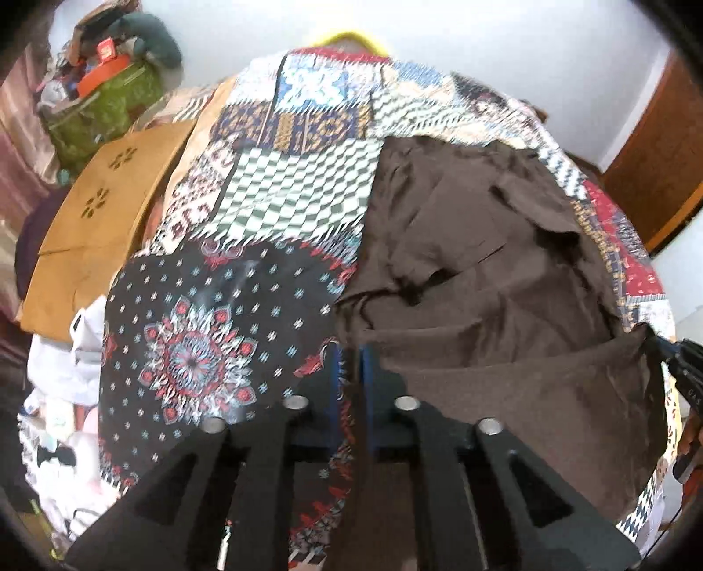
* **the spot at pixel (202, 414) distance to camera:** 15.8 cm
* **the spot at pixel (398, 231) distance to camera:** 21.5 cm
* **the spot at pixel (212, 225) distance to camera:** 24.7 cm
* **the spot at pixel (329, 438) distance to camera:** 6.7 cm
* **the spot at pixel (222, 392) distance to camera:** 17.1 cm
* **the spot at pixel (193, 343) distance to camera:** 18.1 cm
